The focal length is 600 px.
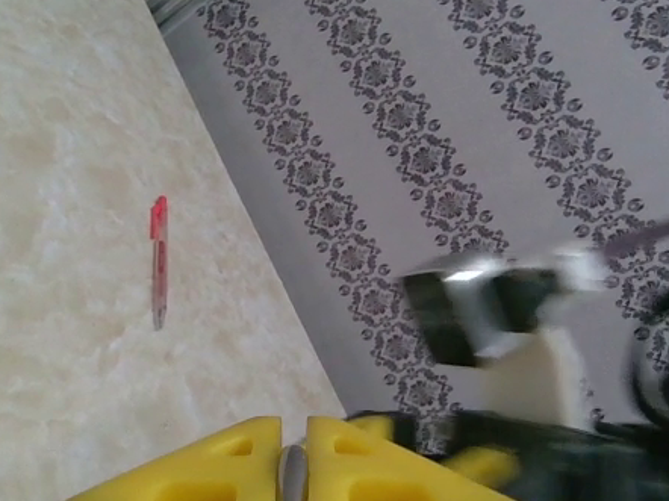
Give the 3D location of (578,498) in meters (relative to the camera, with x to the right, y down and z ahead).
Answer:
(0.076, 0.077, 0.193)

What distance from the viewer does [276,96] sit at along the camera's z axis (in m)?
0.750

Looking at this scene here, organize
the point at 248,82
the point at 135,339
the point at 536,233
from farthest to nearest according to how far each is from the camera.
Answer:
the point at 248,82 → the point at 536,233 → the point at 135,339

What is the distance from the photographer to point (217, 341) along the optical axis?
526mm

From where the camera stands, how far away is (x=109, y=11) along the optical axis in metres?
0.646

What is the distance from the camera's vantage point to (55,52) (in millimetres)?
517

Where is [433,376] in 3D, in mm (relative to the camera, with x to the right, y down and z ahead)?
(114, 145, 707)

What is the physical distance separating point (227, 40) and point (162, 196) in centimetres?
31.4

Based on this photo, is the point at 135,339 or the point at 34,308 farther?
the point at 135,339

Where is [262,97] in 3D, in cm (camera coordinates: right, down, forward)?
(-9.3, -19.7, 75.6)

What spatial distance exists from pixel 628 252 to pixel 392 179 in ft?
0.851

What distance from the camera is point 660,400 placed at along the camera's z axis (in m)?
0.249

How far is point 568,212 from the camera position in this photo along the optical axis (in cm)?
65.0

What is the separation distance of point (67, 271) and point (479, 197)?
1.474 ft

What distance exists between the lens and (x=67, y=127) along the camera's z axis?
48.1cm

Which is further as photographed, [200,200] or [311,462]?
[200,200]

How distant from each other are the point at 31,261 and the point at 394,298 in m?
0.434

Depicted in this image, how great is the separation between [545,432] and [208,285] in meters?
0.400

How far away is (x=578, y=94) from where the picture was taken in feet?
2.095

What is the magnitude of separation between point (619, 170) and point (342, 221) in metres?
0.304

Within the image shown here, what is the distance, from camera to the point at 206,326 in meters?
0.526

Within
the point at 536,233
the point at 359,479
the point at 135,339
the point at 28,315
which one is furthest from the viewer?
the point at 536,233
